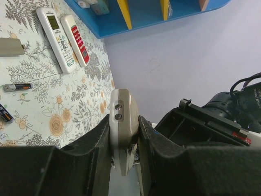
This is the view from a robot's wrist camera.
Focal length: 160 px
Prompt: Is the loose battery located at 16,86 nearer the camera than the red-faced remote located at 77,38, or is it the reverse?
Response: loose battery

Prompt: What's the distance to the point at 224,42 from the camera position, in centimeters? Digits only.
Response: 69.9

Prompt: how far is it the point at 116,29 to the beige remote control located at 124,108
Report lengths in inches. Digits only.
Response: 22.7

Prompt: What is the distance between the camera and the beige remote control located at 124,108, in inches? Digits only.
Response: 4.5

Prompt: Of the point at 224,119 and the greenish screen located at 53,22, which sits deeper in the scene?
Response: greenish screen located at 53,22

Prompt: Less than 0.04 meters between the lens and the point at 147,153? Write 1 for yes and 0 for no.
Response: 0

